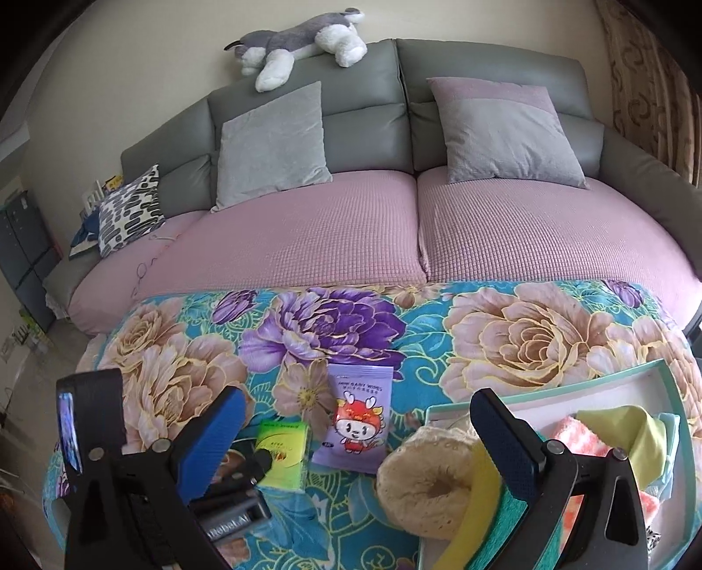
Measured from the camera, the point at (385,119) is 69.6 cm away.
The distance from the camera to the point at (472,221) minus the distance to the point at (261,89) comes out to -22.2 cm.
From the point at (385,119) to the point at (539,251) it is 64.8 cm.
